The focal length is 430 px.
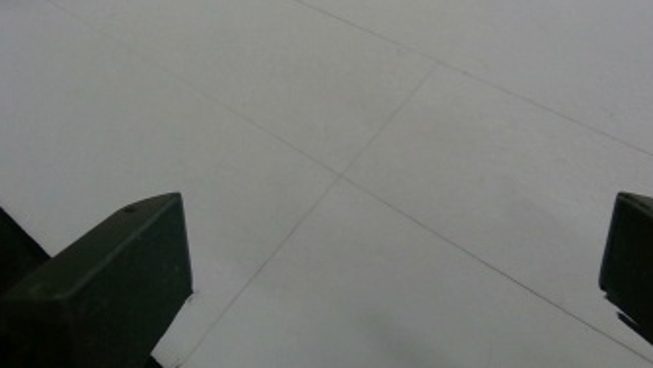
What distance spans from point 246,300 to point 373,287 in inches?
2.10

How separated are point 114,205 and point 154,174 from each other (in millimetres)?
24

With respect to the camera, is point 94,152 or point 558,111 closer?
point 558,111

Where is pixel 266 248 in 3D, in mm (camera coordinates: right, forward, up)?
(-26, 191, -29)

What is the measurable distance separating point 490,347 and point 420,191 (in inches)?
2.86

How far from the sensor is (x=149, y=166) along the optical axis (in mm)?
222

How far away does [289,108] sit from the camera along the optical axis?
0.760 feet

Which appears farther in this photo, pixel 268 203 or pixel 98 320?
pixel 268 203

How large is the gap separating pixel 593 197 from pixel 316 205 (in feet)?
0.413

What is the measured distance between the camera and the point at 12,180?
0.228 metres

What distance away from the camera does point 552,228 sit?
17.8 cm

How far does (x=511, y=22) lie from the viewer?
0.810 feet

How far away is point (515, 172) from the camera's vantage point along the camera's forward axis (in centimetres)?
19.5

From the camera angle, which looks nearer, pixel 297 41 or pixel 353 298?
pixel 353 298

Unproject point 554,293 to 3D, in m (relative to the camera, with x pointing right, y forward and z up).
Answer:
(0.092, 0.164, -0.044)

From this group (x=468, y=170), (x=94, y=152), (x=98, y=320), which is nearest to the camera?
(x=98, y=320)

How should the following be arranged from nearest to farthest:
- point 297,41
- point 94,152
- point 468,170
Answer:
point 468,170
point 94,152
point 297,41

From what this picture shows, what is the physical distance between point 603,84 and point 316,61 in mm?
158

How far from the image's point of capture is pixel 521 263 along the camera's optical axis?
172 mm

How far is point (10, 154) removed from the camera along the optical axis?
0.237m

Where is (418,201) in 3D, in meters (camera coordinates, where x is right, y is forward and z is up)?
(0.042, 0.193, -0.008)

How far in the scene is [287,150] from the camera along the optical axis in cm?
21.8

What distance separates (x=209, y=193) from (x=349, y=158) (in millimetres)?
70
